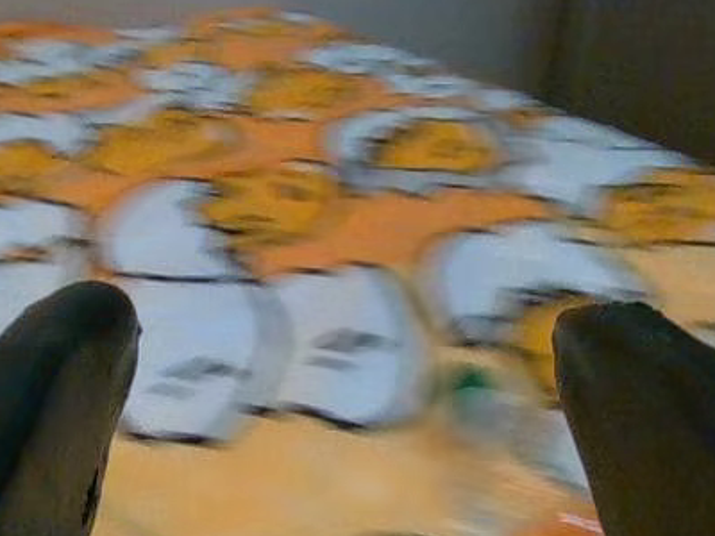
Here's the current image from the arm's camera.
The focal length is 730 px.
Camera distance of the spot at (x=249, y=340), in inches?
approximately 15.7 inches
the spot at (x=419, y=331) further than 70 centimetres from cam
no
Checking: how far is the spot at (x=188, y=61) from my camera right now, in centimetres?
approximately 88.4 centimetres
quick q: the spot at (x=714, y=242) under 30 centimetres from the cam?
no
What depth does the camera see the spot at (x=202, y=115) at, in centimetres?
approximately 73.5 centimetres
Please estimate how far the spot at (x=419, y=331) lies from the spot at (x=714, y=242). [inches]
approximately 8.6 inches
